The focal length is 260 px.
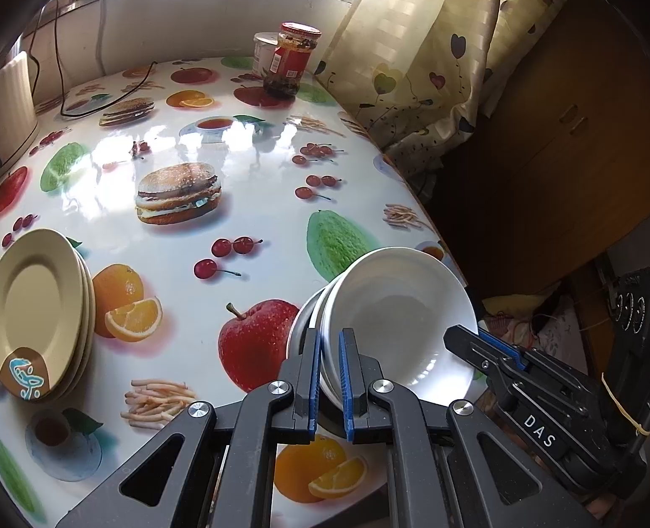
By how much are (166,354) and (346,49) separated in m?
0.629

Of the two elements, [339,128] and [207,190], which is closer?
[207,190]

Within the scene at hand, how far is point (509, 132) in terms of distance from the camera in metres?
0.656

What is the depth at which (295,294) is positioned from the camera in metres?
0.227

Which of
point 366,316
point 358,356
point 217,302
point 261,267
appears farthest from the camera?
point 261,267

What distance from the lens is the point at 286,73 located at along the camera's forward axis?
1.095ft

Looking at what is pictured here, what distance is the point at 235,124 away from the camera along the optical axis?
0.305 m

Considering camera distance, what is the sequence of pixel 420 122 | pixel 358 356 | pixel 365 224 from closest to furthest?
pixel 358 356 < pixel 365 224 < pixel 420 122

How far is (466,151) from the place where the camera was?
0.815 m

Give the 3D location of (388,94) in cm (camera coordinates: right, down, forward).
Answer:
(13.6, -37.2, 46.5)

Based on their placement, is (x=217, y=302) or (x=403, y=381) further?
(x=217, y=302)

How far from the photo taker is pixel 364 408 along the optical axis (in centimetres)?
7.1

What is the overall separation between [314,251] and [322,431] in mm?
166

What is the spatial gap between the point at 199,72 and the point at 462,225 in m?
0.990

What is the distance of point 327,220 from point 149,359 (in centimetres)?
22.0

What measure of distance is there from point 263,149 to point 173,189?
124 millimetres

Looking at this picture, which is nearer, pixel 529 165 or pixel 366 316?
pixel 366 316

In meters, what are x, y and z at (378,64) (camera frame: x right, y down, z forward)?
(0.112, -0.428, 0.425)

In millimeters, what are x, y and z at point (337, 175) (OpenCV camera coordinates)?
(16, -113, 319)

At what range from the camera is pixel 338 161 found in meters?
0.335

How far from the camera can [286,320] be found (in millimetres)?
213

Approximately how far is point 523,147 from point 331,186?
0.816 m

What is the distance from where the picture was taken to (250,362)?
0.187m
